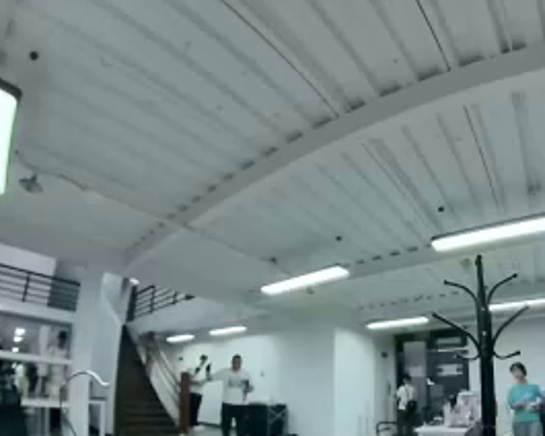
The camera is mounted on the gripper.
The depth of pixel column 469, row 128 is 1.90 m.
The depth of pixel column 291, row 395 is 4.98 m.
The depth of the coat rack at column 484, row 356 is 0.83 m.
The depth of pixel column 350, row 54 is 1.72 m.
